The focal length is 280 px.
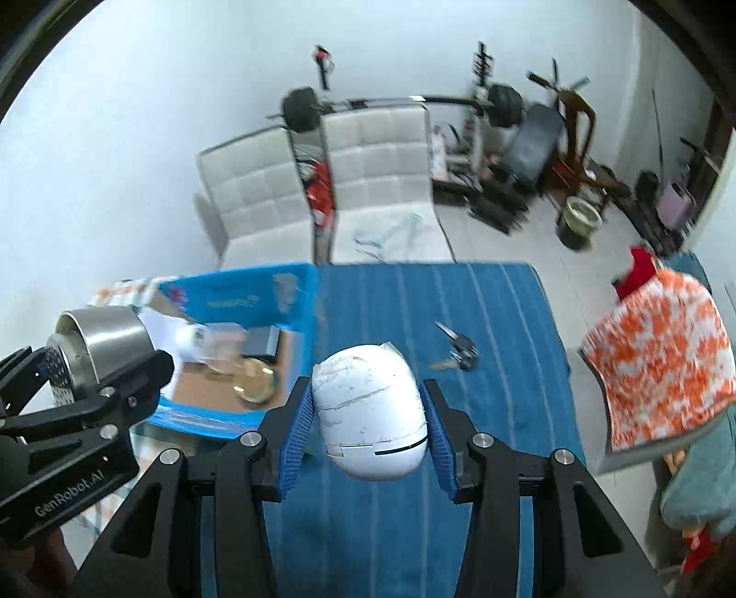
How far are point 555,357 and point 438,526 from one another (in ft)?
1.028

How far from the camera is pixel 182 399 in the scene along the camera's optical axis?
409 mm

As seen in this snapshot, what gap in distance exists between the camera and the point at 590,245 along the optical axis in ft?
4.667

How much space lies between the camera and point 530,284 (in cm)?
46.2

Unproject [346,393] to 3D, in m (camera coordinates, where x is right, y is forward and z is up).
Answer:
(-0.007, 0.096, -0.029)

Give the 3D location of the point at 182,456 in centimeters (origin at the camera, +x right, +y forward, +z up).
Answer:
(-5.3, 6.0, -4.1)

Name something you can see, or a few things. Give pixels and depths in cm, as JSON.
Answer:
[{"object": "round tin", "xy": [255, 380], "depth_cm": 38.3}, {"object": "blue cardboard box", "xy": [230, 350], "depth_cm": 45.4}, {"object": "blue striped cloth", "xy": [506, 414], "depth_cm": 35.1}]

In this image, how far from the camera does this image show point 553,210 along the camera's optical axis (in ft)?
5.328

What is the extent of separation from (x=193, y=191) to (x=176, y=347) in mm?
924

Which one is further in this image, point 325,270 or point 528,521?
point 325,270

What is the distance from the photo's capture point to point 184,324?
1.519ft

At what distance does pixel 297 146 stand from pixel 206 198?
2.623ft

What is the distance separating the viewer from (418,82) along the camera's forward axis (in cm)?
139.3

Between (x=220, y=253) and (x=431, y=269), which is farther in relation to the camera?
(x=220, y=253)

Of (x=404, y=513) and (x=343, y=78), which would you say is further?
(x=343, y=78)

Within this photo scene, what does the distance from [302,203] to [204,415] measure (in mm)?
889

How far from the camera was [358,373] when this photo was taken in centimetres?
9.7

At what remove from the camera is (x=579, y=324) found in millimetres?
1147
